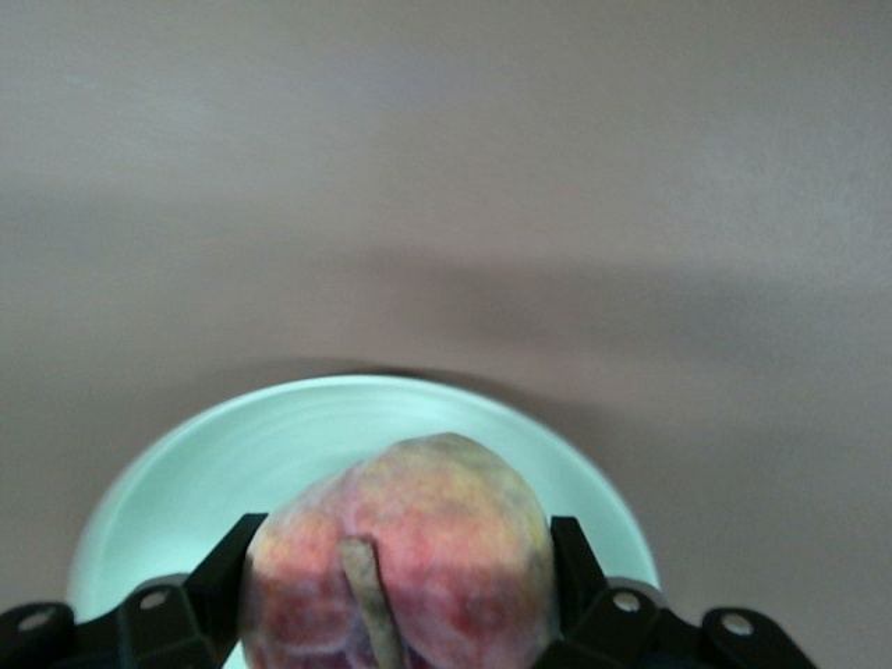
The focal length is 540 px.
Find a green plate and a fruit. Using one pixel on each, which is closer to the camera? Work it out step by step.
Green plate: pixel (255, 449), depth ≈ 20.4 cm
Fruit: pixel (453, 521), depth ≈ 11.9 cm
Comparison: 11.9 < 20.4
Closer: fruit
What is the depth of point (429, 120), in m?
0.191
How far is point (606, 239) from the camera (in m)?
0.199
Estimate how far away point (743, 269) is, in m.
0.201
